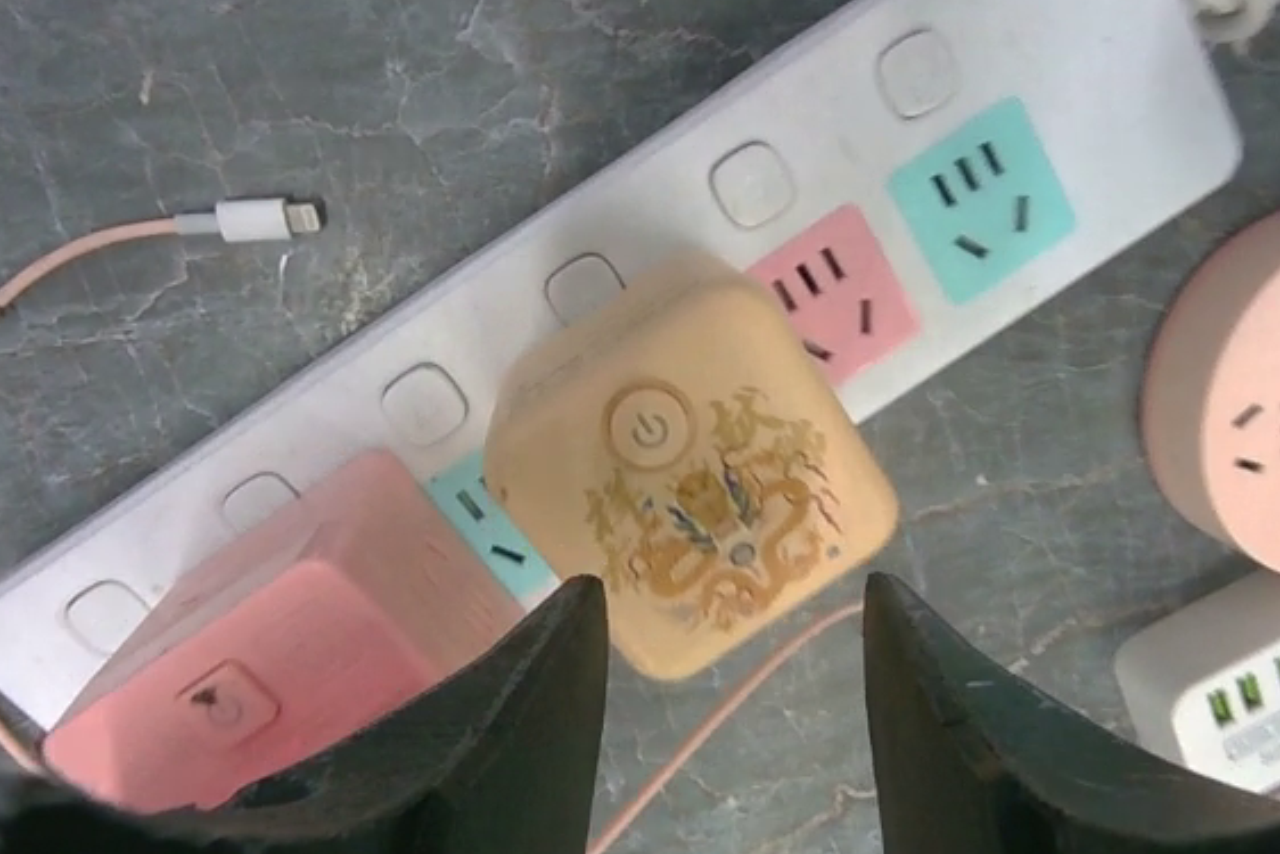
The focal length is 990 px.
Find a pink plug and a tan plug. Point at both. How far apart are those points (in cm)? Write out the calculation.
Pink plug: at (276, 657), depth ≈ 16.0 cm
Tan plug: at (691, 499), depth ≈ 16.5 cm
Gap across the image ≈ 7.2 cm
Depth gap = 16.5 - 16.0 = 0.5 cm
Straight-line distance = √(gap across the image² + depth gap²) = √(7.2² + 0.5²) = 7.2 cm
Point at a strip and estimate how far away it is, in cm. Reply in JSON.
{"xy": [1039, 21], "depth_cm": 20.7}
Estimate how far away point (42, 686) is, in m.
0.214
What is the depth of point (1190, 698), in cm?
27.1
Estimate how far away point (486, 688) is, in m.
0.098
